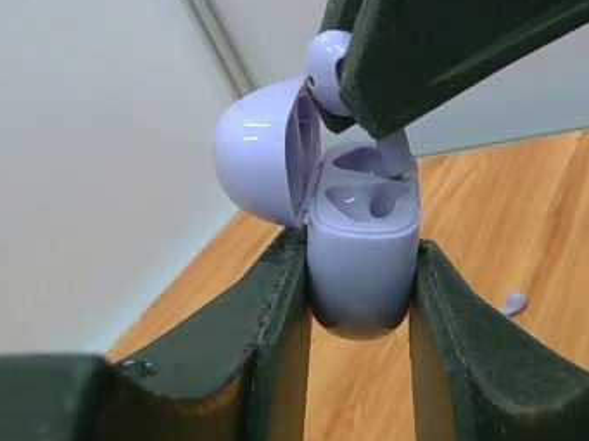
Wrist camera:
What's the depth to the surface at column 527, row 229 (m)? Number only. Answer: 0.57
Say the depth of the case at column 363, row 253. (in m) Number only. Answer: 0.11
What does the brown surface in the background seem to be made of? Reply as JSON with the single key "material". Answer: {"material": "wood"}
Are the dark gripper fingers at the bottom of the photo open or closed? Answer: Closed around an object
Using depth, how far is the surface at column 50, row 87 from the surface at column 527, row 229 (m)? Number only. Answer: 0.52
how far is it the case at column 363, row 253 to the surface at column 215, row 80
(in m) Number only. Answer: 0.87
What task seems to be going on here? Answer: An earbud is being put into or taken out of its open charging case.
